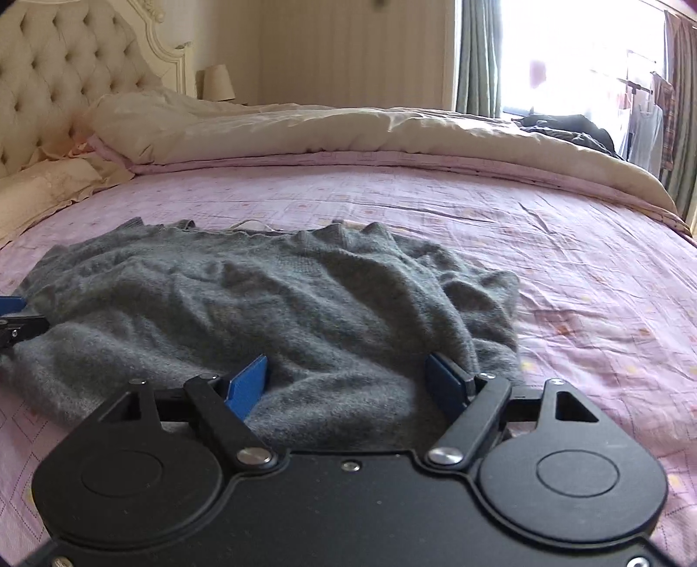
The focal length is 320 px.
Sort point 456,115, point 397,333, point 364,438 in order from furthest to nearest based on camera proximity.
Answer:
1. point 456,115
2. point 397,333
3. point 364,438

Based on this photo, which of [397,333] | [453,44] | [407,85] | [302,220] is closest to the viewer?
[397,333]

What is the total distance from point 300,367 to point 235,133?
0.65 metres

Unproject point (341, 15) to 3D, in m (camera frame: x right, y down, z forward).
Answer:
(-0.071, -1.781, 1.604)

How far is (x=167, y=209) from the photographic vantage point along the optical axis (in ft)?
1.30

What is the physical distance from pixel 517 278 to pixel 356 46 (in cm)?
213.3

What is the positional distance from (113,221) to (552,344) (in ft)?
1.69

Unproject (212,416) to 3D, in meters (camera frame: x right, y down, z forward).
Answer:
(-0.034, 0.032, 0.070)

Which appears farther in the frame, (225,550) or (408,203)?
(408,203)

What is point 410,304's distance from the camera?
0.17 meters

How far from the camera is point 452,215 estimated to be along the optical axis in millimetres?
355

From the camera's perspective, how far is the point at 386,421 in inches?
4.31

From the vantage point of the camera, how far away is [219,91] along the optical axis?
149.3 centimetres

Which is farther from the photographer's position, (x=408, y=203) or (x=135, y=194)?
(x=135, y=194)

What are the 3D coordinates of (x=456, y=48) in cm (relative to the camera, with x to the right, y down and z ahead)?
(62.5, -141.6, 149.4)

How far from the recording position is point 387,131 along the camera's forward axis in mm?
595

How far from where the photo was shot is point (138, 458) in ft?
0.16

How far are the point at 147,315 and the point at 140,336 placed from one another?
0.057 feet

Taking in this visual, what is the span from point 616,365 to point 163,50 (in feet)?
5.97

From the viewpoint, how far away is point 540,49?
5.043ft

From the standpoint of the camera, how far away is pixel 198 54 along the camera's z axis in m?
1.35

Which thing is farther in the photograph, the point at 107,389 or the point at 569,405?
the point at 107,389

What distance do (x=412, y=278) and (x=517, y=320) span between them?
0.255 ft
